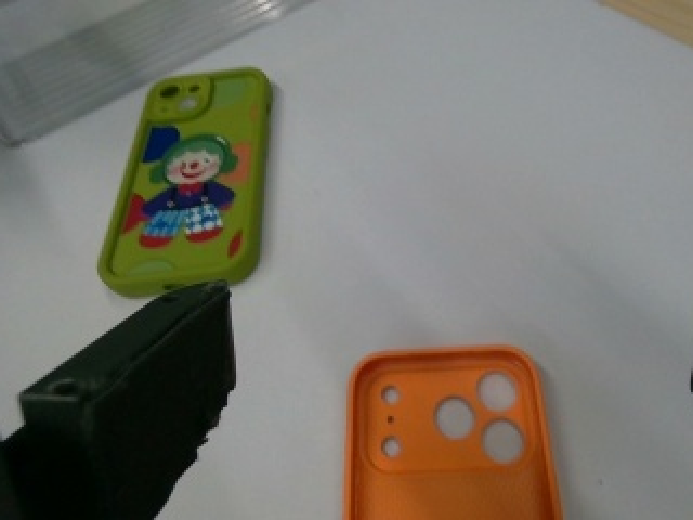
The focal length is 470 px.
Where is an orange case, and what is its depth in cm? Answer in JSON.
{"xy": [427, 475], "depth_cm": 17.6}
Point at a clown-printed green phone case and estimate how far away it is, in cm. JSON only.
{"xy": [185, 232], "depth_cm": 23.2}
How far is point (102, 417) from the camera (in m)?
0.056
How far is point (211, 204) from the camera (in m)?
0.240
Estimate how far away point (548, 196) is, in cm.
24.0
